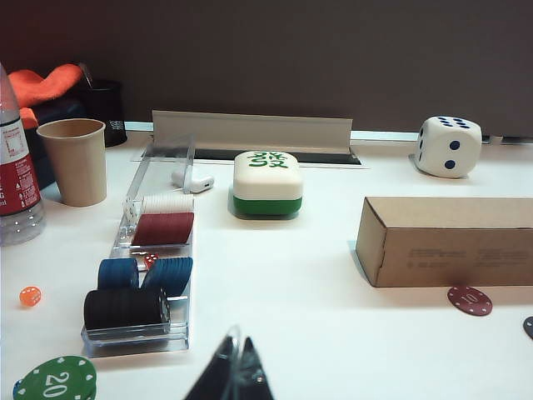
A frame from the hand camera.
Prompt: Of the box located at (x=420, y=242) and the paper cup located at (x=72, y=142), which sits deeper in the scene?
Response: the paper cup

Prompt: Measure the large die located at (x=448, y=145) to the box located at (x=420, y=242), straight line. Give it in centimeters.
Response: about 30.8 cm

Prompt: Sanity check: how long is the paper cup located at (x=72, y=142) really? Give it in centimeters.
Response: about 10.8 cm

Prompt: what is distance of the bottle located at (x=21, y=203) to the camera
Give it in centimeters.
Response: about 38.7 cm

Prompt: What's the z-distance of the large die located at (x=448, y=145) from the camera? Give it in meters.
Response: about 0.594 m

